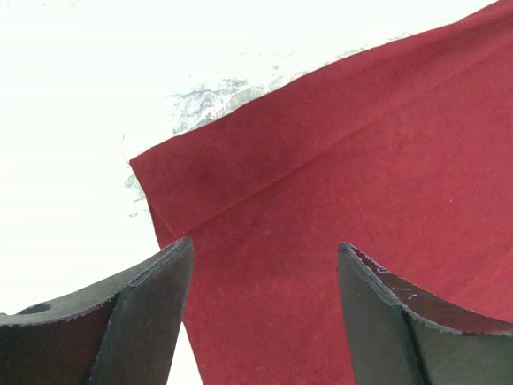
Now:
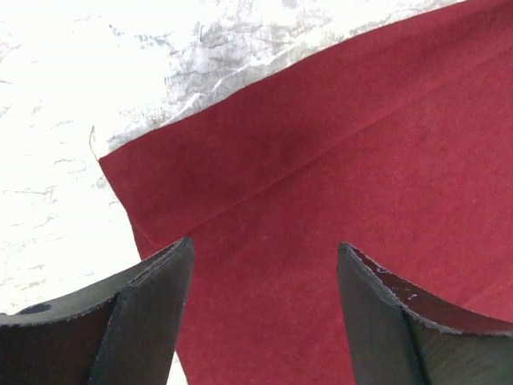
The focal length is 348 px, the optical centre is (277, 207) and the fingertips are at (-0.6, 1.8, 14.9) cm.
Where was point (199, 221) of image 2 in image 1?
[212, 214]
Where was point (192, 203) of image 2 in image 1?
[206, 198]
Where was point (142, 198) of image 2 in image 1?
[165, 193]
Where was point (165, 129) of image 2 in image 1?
[184, 136]
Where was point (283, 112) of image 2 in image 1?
[281, 122]
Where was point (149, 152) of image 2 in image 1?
[170, 155]
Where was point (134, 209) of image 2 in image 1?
[158, 202]
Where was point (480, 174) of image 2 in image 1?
[455, 176]
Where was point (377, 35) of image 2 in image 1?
[357, 59]
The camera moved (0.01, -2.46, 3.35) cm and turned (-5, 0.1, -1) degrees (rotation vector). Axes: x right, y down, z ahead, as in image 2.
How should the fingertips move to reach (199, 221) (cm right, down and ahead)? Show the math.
Match in image 1: (212, 214)
Lens distortion: small
With the camera's turn undone = (212, 214) rotated by (5, -0.1, 1) degrees = (211, 182)
Disparity in y = 182 - 221 = -39 px
Pixels from centre = 182 - 207 = -25 px
Depth = (focal length · move down - pixels from centre · move ahead) / disparity = (348 · (-2.46) - (-25) · 3.35) / (-39) = (-856.08 - (-83.75)) / (-39) = -772.33 / (-39) = 19.8 cm
Right of the camera = (x - centre x) · depth / focal length = (199 - 277) · 19.8 / 348 = -4.4 cm
Down from the camera = (y - centre y) · depth / focal length = (221 - 207) · 19.8 / 348 = 0.8 cm
Offset = (right, down, depth) - fingertips = (-4.4, 0.8, 19.8) - (-0.6, 1.8, 14.9) = (-3.8, -1.0, 4.9) cm
Is that point where the fingertips would close? no
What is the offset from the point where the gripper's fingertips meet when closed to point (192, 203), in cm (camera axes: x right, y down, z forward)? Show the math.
Match in image 1: (206, 198)
Lens distortion: small
With the camera's turn undone = (206, 198) rotated by (5, -0.1, 1) degrees = (205, 166)
Disparity in y = 166 - 203 = -37 px
Pixels from centre = 166 - 207 = -41 px
Depth = (focal length · move down - pixels from centre · move ahead) / disparity = (348 · (-2.46) - (-41) · 3.35) / (-37) = (-856.08 - (-137.35)) / (-37) = -718.73 / (-37) = 19.4 cm
Right of the camera = (x - centre x) · depth / focal length = (192 - 277) · 19.4 / 348 = -4.7 cm
Down from the camera = (y - centre y) · depth / focal length = (203 - 207) · 19.4 / 348 = -0.2 cm
Offset = (right, down, depth) - fingertips = (-4.7, -0.2, 19.4) - (-0.6, 1.8, 14.9) = (-4.1, -2.0, 4.5) cm
Is that point where the fingertips would close? no
